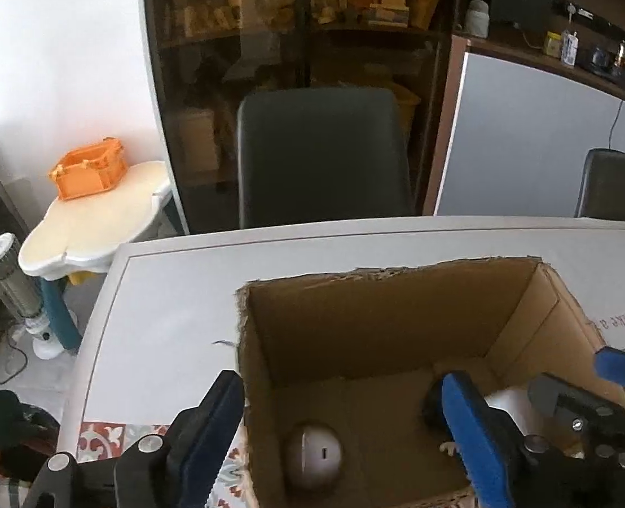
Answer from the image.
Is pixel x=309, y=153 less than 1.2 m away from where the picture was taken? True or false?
true
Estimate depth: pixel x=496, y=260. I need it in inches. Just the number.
9.0
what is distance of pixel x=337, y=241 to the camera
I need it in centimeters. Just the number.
48.9
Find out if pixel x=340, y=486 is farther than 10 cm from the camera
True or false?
true
